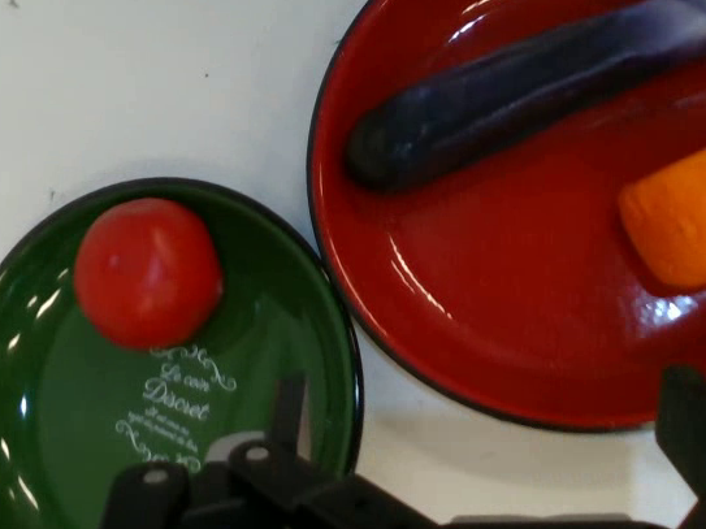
> At what distance from the camera does the purple eggplant at x=529, y=74 appear?
Approx. 351 mm
> At what distance from the camera does the orange chunk at x=693, y=209 appear?
Approx. 308 mm
> At what distance from the camera does the dark green plate at x=22, y=398 appear?
Approx. 425 mm
> At what distance from the camera does the spot at x=129, y=216 appear?
Approx. 374 mm
> At what distance from the camera does the red tomato at x=150, y=270 appear?
Approx. 364 mm
> At what distance from the camera does the spot at x=157, y=25 appear?
Approx. 457 mm
> Which has the larger distance to the camera, the spot at x=480, y=283 or the spot at x=120, y=1?
The spot at x=120, y=1
